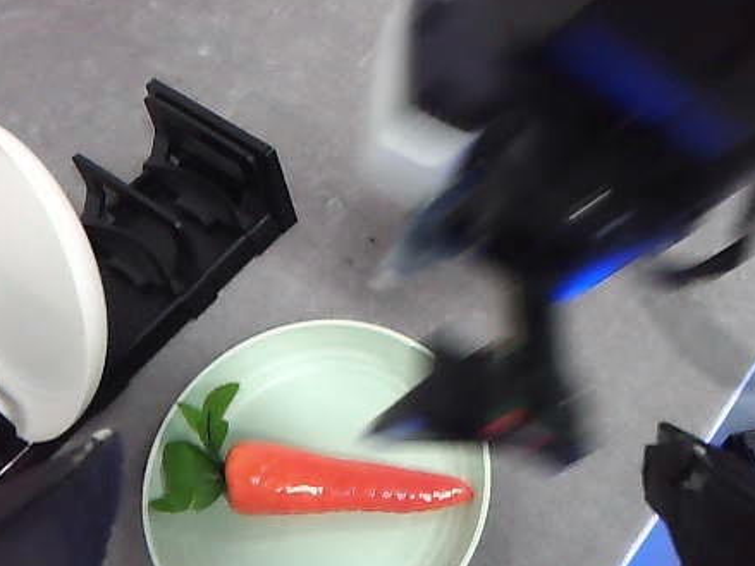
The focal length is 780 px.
Along the horizontal axis, does the gripper sit right of the carrot at x=341, y=482? Answer yes or no. -> Yes.
Will moving the gripper forward by 6 in overshoot the carrot at x=341, y=482 at the fingertips? Answer yes or no. -> No.
